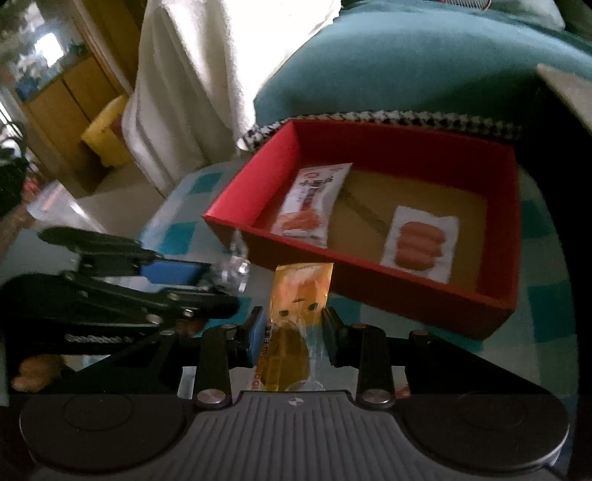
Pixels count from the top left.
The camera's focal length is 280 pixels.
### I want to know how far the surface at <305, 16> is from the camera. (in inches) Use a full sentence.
The z-distance from the camera to the surface at <305, 16> is 14.3 inches.

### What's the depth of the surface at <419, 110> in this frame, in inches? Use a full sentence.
The distance from the camera to the surface at <419, 110> is 10.9 inches.

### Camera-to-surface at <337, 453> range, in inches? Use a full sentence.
The distance between the lens and the surface at <337, 453> is 1.5 inches.

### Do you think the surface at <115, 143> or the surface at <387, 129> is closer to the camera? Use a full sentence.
Comparing the surface at <115, 143> and the surface at <387, 129>, the smaller distance from the camera belongs to the surface at <387, 129>.

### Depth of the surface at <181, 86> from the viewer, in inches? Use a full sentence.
The camera depth at the surface at <181, 86> is 14.0 inches.

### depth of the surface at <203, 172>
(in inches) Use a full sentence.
Relative to the camera, the surface at <203, 172> sits at a depth of 18.1 inches.

